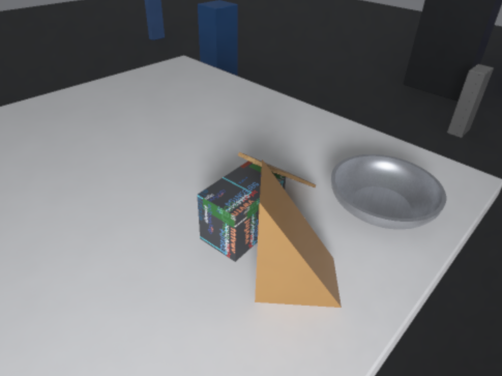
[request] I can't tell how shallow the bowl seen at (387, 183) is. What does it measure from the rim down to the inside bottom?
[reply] 3 centimeters
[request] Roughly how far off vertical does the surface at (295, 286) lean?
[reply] 0 degrees
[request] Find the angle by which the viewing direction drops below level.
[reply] 38 degrees
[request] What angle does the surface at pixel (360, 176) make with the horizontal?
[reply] 37 degrees
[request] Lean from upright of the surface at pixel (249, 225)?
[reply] 0 degrees
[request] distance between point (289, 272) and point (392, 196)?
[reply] 21 centimeters
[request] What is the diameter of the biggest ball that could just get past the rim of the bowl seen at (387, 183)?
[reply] 12 centimeters
